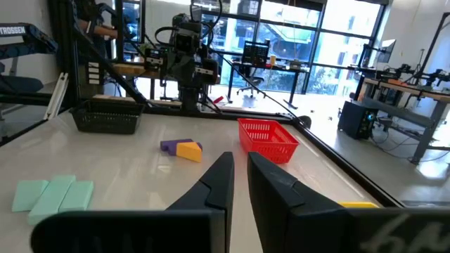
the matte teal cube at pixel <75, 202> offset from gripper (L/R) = Left: 21.0cm.
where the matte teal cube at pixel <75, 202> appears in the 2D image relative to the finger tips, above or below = Below.
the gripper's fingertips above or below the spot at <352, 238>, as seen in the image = Above.
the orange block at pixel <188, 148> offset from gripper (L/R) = Left: 8.5cm.
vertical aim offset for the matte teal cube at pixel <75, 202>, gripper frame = Down: 15.0cm.
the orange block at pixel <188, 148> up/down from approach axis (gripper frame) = Down: 16.0cm.
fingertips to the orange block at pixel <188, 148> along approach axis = 33.6cm.
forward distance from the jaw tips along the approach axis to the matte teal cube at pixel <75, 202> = 15.3cm.
